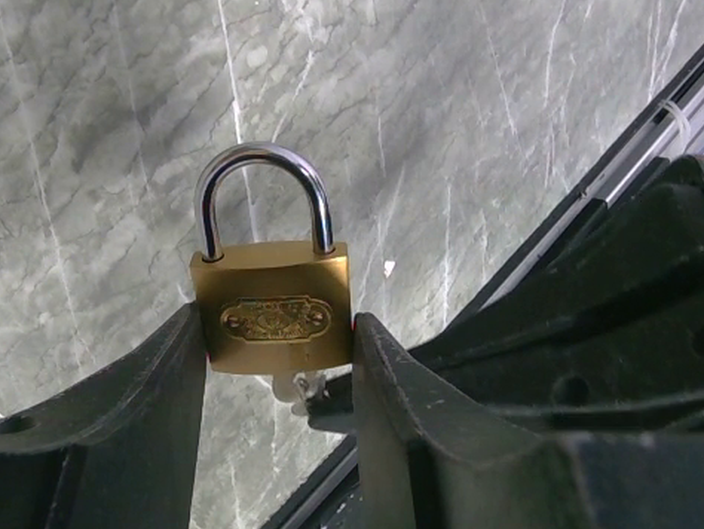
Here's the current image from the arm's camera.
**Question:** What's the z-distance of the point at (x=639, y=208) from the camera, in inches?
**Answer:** 5.9 in

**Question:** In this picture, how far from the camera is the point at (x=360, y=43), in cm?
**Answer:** 25.1 cm

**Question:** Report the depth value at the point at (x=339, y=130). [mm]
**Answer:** 258 mm

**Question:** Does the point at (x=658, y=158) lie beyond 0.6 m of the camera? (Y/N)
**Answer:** N

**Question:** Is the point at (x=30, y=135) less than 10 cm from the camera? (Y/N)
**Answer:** N

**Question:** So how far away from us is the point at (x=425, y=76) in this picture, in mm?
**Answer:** 284 mm

